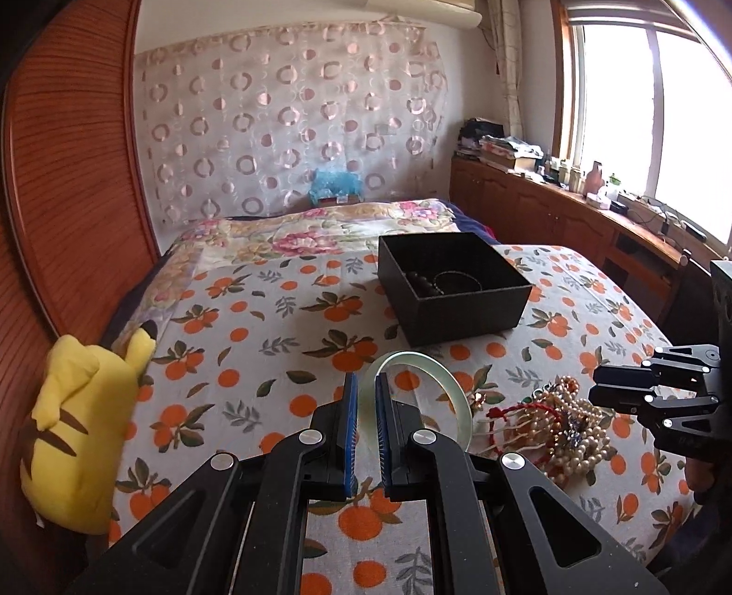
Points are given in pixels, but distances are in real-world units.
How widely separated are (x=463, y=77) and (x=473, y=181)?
0.94 m

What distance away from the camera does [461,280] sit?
33.7 cm

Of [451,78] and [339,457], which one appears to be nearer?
[339,457]

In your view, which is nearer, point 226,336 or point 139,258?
point 226,336

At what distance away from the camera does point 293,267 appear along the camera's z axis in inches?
14.80

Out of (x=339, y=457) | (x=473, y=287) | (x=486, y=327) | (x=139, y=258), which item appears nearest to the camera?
(x=339, y=457)

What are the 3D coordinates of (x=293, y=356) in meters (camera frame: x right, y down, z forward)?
(-0.066, 0.053, 0.250)

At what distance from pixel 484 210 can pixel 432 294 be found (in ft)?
6.16

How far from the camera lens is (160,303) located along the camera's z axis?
678 mm

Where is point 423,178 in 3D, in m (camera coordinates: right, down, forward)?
(0.463, -0.966, 2.141)

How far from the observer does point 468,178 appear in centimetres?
198.5

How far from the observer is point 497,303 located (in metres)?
0.25

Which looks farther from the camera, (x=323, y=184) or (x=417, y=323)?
(x=323, y=184)

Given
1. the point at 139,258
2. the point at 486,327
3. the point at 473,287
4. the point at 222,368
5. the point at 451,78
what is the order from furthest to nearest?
the point at 451,78 > the point at 139,258 > the point at 473,287 > the point at 486,327 > the point at 222,368

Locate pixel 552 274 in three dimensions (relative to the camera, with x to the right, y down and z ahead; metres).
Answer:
(0.293, -0.040, 0.380)

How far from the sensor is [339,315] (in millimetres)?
298

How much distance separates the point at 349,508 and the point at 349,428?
10.9 centimetres

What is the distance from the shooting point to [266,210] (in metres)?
1.99

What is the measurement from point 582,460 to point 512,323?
162 mm

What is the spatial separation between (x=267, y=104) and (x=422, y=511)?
2.17m

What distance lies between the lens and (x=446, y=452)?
68mm

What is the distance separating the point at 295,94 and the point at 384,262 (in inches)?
76.24

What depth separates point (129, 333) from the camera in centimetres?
55.8
